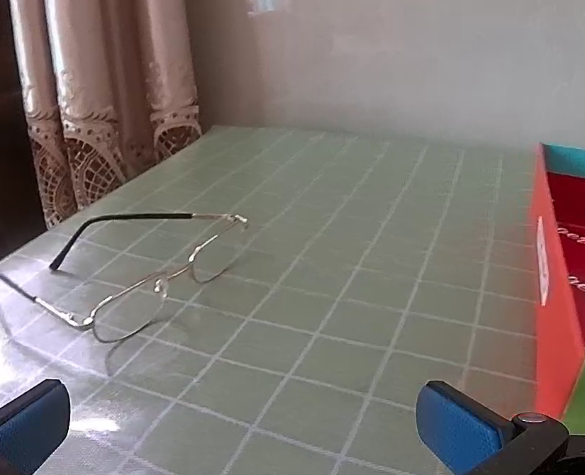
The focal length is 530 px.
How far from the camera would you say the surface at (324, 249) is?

338mm

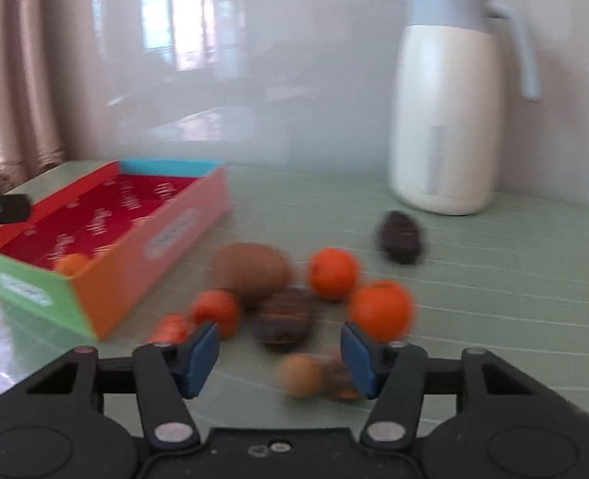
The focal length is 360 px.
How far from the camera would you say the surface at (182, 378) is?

87mm

